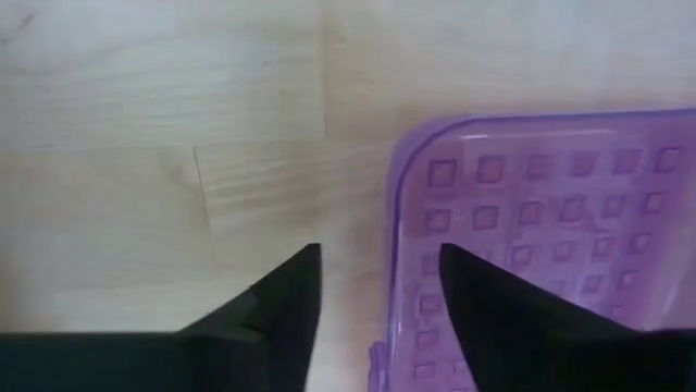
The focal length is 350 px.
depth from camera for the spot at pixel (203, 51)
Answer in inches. Approximately 3.7 in
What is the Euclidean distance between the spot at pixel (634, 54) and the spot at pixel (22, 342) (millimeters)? Approximately 155 mm
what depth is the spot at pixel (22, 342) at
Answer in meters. Approximately 0.036 m
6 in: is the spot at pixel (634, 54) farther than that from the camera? No
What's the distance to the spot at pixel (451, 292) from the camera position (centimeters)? Approximately 9.6 cm
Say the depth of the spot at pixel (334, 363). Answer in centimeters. Approximately 14.2 cm
